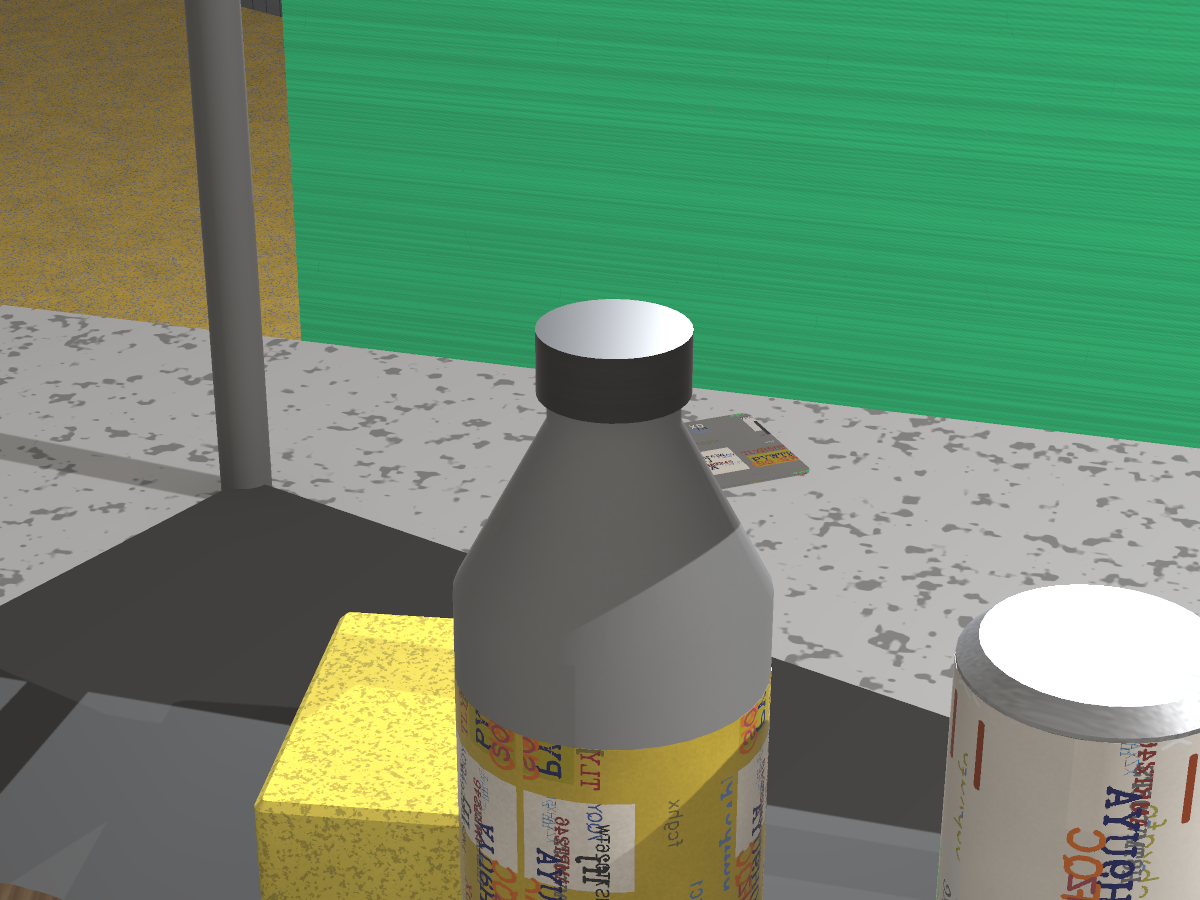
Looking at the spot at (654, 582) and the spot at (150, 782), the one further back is the spot at (150, 782).
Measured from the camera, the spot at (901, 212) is 117 cm away.
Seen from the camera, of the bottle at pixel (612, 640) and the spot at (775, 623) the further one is the spot at (775, 623).
